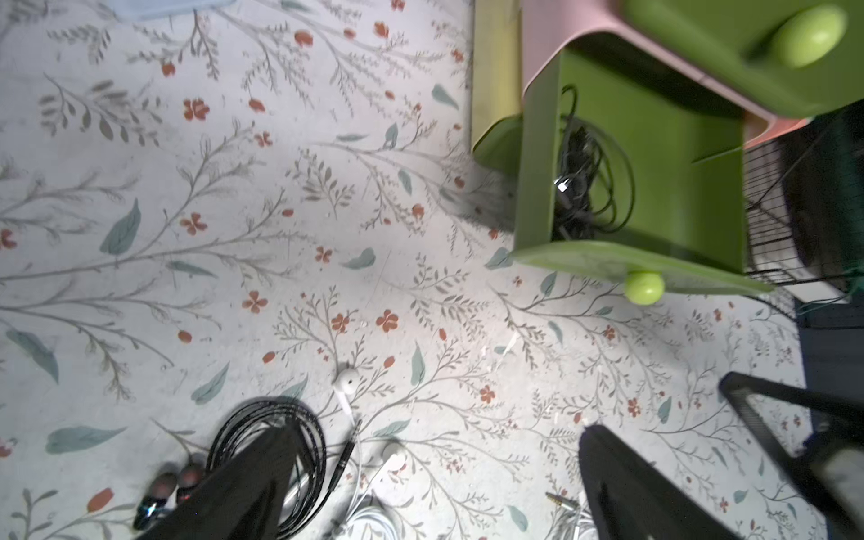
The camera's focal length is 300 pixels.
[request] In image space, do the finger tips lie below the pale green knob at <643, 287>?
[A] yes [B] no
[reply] A
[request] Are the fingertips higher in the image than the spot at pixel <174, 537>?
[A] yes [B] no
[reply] A
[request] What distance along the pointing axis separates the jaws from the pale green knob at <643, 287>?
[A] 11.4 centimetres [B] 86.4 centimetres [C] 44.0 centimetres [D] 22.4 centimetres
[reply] A
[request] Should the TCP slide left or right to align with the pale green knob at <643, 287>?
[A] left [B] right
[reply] B
